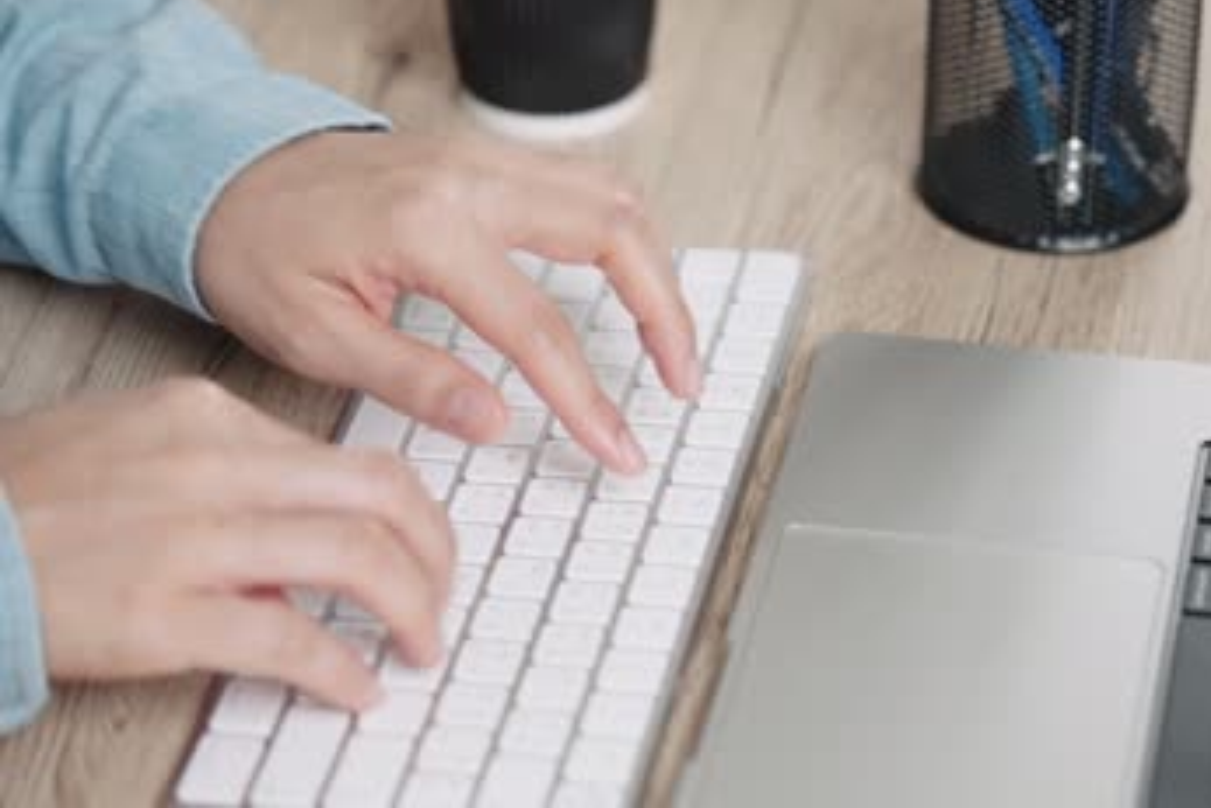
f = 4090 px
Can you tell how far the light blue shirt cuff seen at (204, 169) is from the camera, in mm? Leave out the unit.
1305
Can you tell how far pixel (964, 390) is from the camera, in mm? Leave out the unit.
1261
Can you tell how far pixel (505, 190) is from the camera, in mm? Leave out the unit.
1268
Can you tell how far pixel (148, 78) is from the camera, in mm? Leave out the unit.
1333
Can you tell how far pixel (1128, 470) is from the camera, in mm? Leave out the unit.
1227
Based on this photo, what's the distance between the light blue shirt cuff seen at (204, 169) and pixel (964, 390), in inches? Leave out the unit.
10.0
